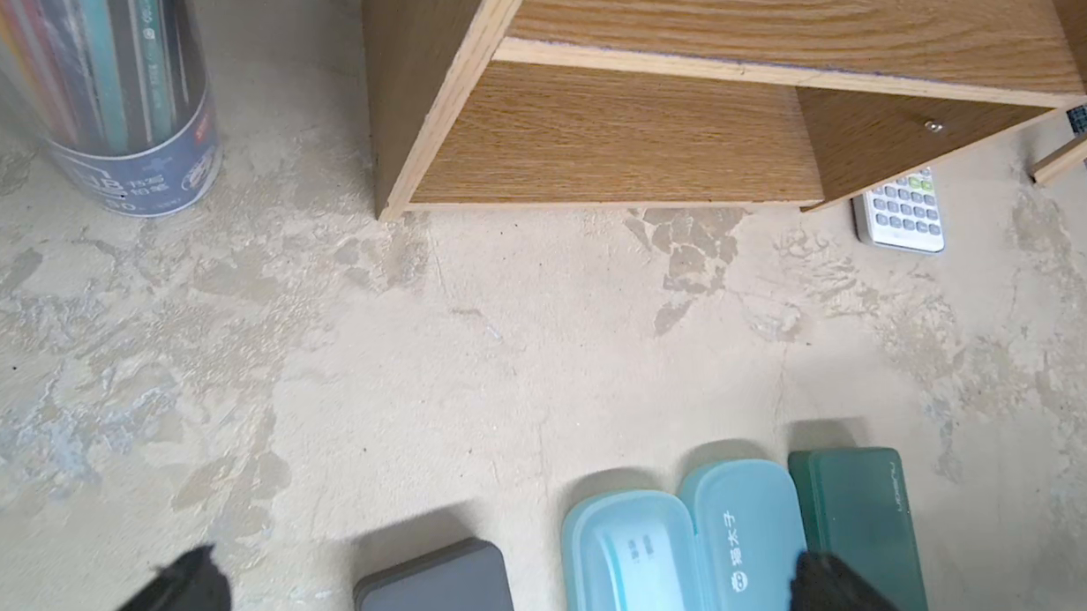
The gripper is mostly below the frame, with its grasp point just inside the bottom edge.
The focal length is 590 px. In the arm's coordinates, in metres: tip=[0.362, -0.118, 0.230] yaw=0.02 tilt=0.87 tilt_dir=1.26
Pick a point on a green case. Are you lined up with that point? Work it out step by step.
Green case: pixel (850, 483)
Going straight down, the gripper lands at: (355, 507)
Error right in the image ≈ 0.291 m
Error up in the image ≈ 0.006 m
Image right, in the arm's axes = (cos(yaw), sin(yaw)) = (cos(0.02), sin(0.02)) = (1.000, 0.020)
Image up, in the arm's axes = (-sin(yaw), cos(yaw)) = (-0.020, 1.000)
Move = error right × image right + error up × image up = 0.291 × (1.000, 0.020) + 0.006 × (-0.020, 1.000) = (0.291, 0.012) m
New position = tip + move = (0.362, -0.118) + (0.291, 0.012) = (0.653, -0.106) m
Distance to move = √(0.291² + 0.012²) = 0.291 m
Lined up (within 0.02 m)? 0.291 ≥ 0.02, so no
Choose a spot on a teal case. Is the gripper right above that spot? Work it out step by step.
Teal case: pixel (679, 571)
Going straight down, the gripper lands at: (355, 507)
Error right in the image ≈ 0.169 m
Error up in the image ≈ -0.033 m
Image right, in the arm's axes = (cos(yaw), sin(yaw)) = (cos(0.02), sin(0.02)) = (1.000, 0.020)
Image up, in the arm's axes = (-sin(yaw), cos(yaw)) = (-0.020, 1.000)
Move = error right × image right + error up × image up = 0.169 × (1.000, 0.020) + (-0.033) × (-0.020, 1.000) = (0.170, -0.030) m
New position = tip + move = (0.362, -0.118) + (0.170, -0.030) = (0.532, -0.148) m
Distance to move = √(0.170² + (-0.030)²) = 0.173 m
Lined up (within 0.02 m)? 0.173 ≥ 0.02, so no
